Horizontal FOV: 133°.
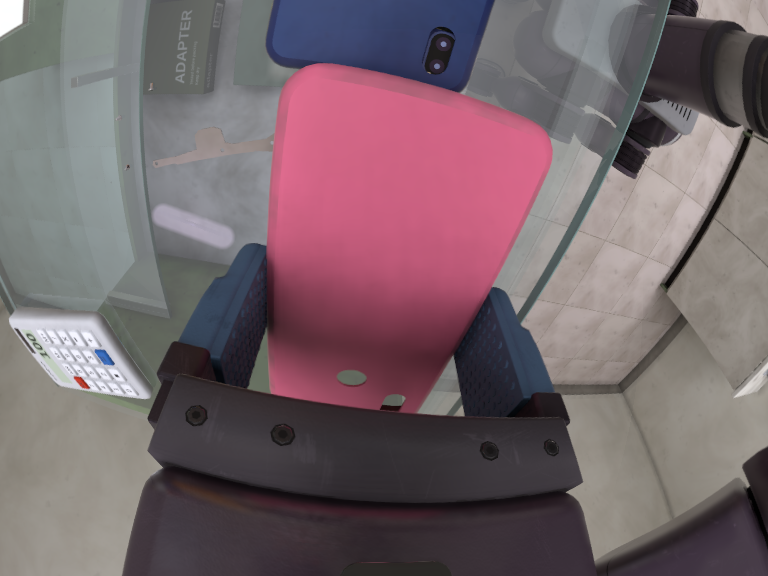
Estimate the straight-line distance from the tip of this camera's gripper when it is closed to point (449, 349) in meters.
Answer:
0.039

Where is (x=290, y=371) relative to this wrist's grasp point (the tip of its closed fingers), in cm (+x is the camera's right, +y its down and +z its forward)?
(-3.9, 3.3, 1.5)

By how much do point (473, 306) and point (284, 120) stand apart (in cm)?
9.0

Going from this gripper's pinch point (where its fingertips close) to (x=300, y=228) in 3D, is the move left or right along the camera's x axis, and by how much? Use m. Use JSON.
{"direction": "left", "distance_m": 0.021}

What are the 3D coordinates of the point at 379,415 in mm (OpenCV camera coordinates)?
(-1, 26, 65)

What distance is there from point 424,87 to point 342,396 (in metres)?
0.140

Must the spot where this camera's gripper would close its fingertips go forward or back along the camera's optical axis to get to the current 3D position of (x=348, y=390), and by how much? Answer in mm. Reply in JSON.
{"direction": "forward", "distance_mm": 24}

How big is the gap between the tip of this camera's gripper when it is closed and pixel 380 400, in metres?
0.060

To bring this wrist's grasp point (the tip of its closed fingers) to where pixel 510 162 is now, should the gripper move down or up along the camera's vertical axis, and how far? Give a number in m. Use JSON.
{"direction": "up", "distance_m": 0.042}

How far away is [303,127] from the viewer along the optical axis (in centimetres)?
7.9

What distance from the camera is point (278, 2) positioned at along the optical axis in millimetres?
80

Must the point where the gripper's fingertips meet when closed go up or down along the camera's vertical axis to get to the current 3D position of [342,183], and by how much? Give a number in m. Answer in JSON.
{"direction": "up", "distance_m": 0.036}

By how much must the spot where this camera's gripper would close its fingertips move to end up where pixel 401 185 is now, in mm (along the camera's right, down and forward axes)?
(10, -35, -40)

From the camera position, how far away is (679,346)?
169.1cm

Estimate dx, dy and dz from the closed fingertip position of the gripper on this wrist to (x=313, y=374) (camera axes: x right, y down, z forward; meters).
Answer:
(-0.028, 0.034, 0.016)

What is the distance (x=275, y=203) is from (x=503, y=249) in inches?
2.93

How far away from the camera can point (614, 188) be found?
115.3 centimetres

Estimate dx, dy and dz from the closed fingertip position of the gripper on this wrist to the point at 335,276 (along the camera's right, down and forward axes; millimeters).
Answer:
(-12, -10, -20)

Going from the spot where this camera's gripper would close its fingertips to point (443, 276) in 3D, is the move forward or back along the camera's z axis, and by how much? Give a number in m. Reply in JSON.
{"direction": "back", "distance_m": 0.020}

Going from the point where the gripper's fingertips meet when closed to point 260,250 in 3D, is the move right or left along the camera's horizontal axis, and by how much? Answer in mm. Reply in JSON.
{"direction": "left", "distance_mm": 38}
